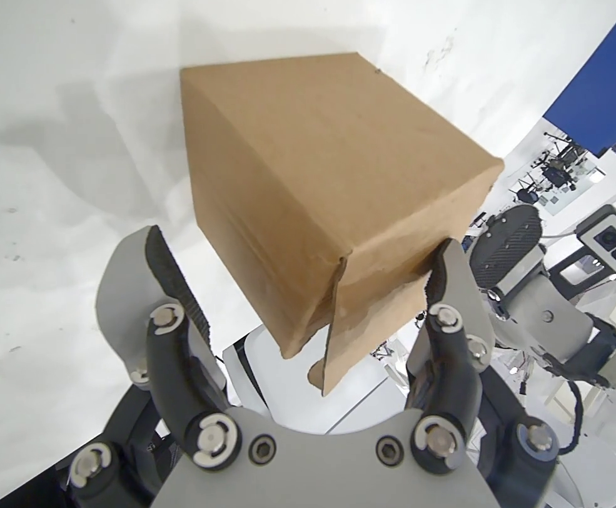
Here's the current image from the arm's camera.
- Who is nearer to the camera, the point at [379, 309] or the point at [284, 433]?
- The point at [284, 433]
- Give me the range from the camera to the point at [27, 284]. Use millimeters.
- ~117 mm
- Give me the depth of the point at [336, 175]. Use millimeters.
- ~78 mm
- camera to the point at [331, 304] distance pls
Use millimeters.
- ~86 mm
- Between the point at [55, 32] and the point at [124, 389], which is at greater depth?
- The point at [124, 389]
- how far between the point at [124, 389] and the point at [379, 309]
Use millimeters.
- ~249 mm
